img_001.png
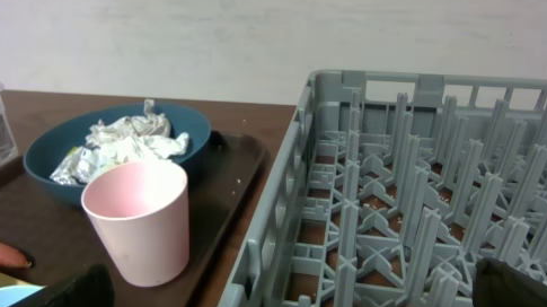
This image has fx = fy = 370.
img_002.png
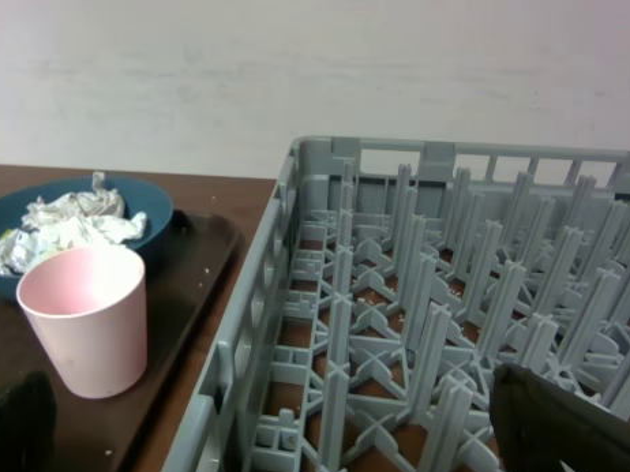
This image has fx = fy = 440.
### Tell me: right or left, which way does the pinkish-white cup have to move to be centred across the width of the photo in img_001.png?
Right.

